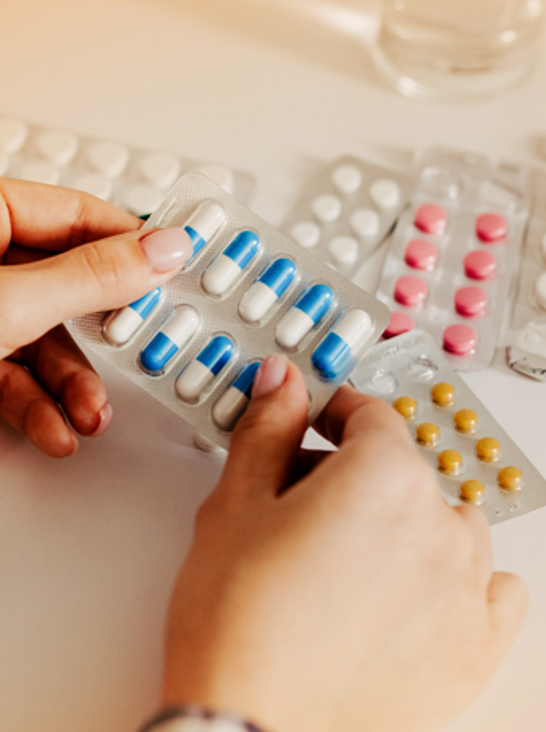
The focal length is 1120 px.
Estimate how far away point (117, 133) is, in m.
0.414
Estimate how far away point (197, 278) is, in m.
0.314
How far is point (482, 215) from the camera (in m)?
0.377
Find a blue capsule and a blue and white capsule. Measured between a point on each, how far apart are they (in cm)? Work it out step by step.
Blue capsule: pixel (341, 343), depth ≈ 30.4 cm
Blue and white capsule: pixel (170, 340), depth ≈ 30.6 cm
Offset in the image plane ≈ 4.7 cm
Depth offset = 30.6 - 30.4 = 0.2 cm
Distance = √(offset in the image plane² + depth offset²) = √(4.7² + 0.2²) = 4.7 cm
